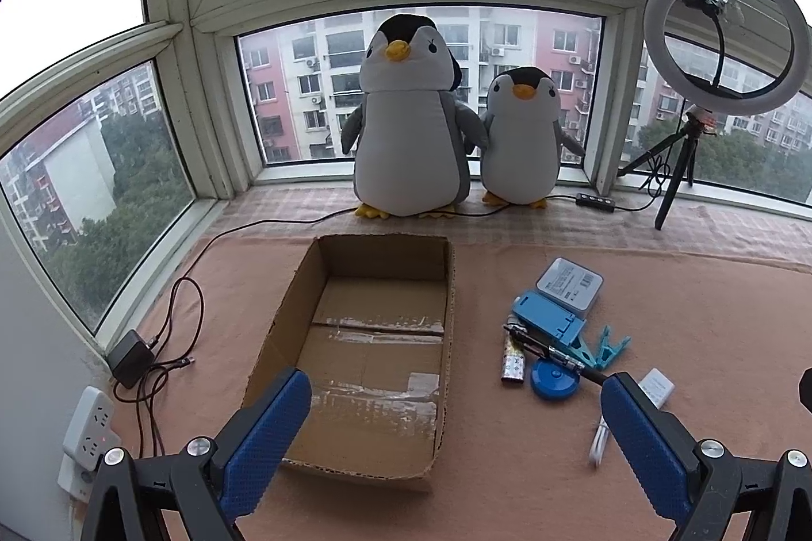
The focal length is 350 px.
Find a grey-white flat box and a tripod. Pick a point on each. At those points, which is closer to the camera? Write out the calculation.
Grey-white flat box: at (570, 287), depth ≈ 40.0 cm
Tripod: at (690, 137), depth ≈ 46.8 cm
Depths: 40.0 < 46.8
Closer to the camera: grey-white flat box
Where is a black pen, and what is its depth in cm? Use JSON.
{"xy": [555, 352], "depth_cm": 33.7}
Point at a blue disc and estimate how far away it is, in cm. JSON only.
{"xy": [552, 382], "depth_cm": 32.3}
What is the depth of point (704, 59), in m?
0.422
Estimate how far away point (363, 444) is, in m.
0.283
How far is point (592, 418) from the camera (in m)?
0.306
